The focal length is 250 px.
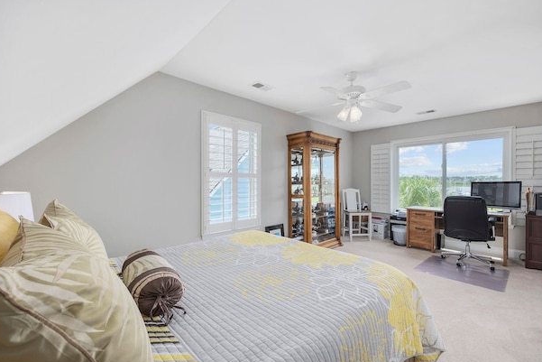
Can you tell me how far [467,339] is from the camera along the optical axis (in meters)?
2.01

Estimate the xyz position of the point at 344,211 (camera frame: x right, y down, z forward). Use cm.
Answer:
(166, 70, 563)

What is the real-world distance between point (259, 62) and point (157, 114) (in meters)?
1.33

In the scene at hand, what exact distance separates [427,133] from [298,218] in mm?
3250

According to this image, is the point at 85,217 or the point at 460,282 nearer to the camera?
the point at 85,217

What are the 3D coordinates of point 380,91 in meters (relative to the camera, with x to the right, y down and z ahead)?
(1.14, -0.93, 2.59)

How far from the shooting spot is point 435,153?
5.13 m

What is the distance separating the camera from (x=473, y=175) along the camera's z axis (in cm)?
467

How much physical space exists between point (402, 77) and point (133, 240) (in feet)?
12.1

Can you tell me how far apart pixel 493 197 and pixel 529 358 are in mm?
3143

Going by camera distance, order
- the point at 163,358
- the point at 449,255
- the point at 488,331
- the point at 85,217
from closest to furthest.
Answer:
the point at 163,358 < the point at 488,331 < the point at 85,217 < the point at 449,255

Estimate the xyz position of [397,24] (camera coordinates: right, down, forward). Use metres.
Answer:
(1.04, -1.28, 2.04)

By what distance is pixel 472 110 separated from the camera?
14.5ft

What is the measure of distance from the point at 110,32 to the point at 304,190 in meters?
3.76

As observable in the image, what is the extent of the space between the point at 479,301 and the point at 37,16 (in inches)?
151

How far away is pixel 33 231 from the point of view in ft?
2.54

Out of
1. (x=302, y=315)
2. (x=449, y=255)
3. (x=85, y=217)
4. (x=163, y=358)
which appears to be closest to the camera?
(x=163, y=358)

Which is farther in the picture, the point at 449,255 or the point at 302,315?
the point at 449,255

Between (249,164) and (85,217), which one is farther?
(249,164)

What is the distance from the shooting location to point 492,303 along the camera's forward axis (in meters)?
2.58

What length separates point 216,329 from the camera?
97 cm

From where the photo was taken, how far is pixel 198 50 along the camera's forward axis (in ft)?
8.17

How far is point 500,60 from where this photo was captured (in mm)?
2610
